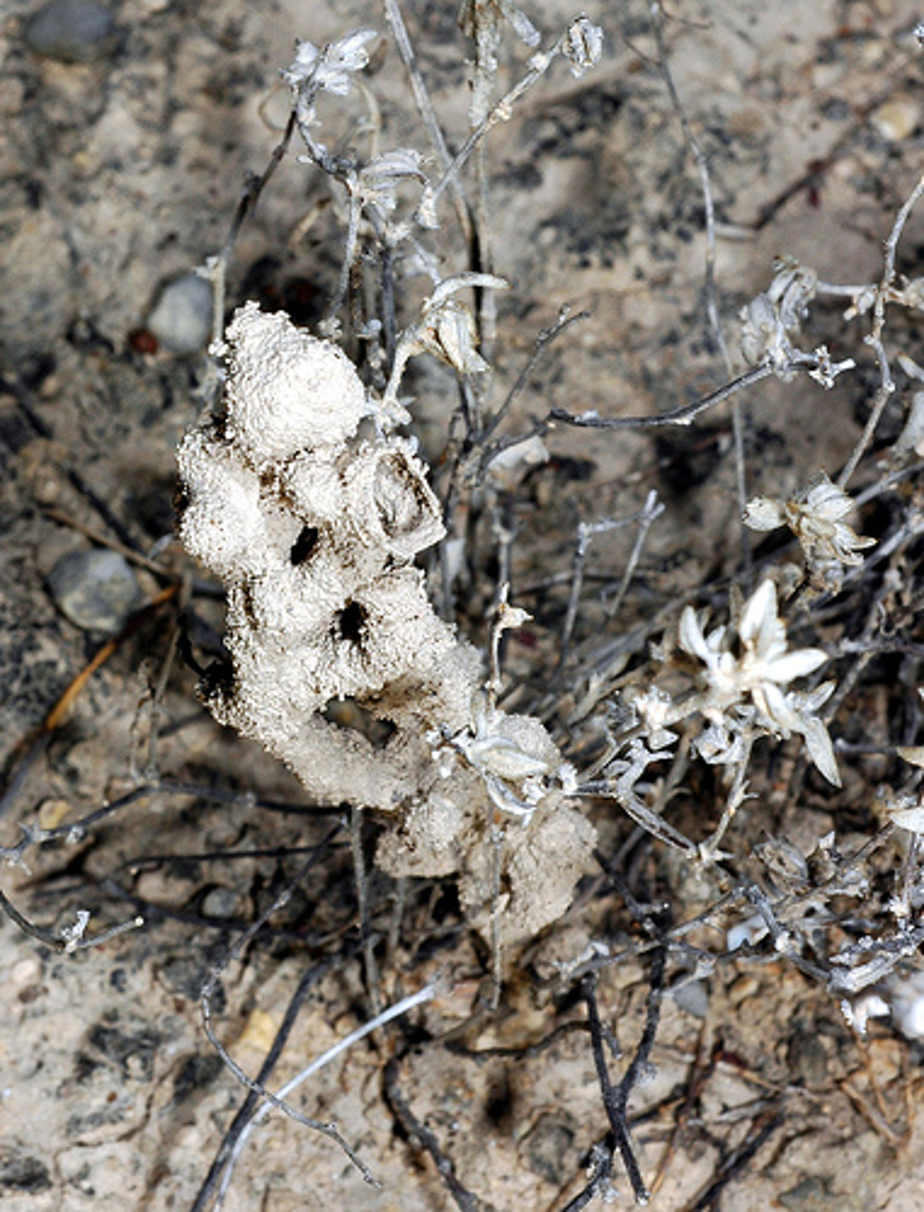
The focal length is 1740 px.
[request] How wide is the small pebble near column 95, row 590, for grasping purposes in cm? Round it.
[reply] 1 centimeter.
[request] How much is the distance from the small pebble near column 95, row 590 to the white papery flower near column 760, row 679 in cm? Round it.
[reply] 10 centimeters.
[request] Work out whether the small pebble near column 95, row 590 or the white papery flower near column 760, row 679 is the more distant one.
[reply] The small pebble.
